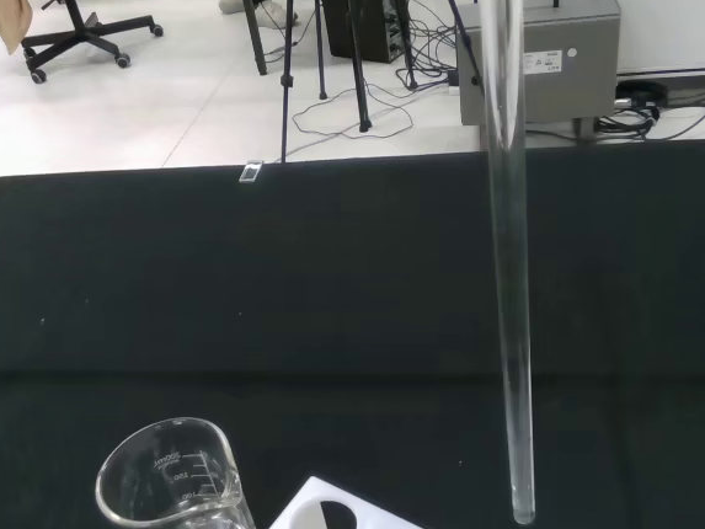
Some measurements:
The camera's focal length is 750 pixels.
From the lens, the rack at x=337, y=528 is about 37.3cm away.
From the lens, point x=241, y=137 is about 273.6cm away.
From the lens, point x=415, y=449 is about 49.8cm away.
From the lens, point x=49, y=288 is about 71.4cm away.
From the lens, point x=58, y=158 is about 280.9cm away.
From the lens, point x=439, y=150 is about 246.1cm away.
